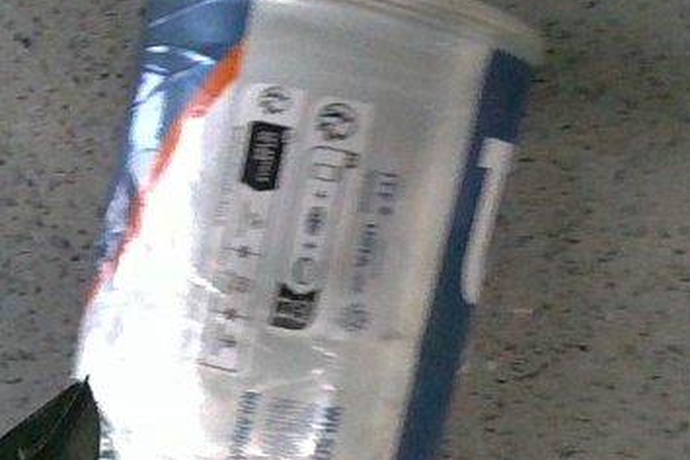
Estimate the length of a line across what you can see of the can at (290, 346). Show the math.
Actual span ≈ 6.7 cm
Opposite edges: (85, 309), (454, 376)
Apparent span = √((454 - 85)² + (376 - 309)²) = 375 px
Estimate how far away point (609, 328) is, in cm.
18.6
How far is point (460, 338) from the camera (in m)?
0.140
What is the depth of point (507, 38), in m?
0.126
